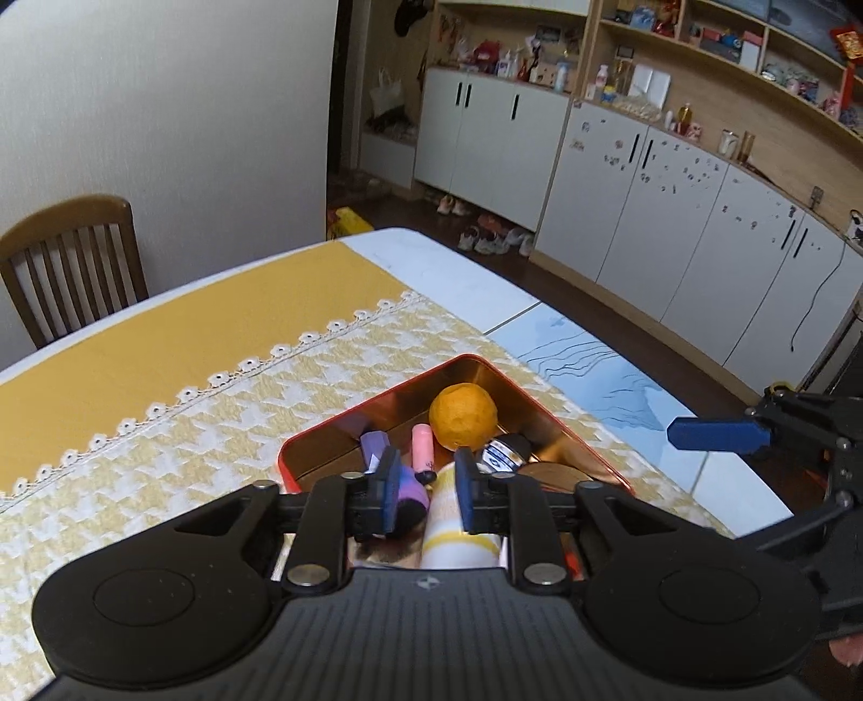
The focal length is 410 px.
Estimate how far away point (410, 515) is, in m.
0.235
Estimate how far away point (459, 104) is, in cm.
204.0
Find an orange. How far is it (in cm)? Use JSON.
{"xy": [463, 414], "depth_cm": 29.7}
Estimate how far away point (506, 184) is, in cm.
210.4
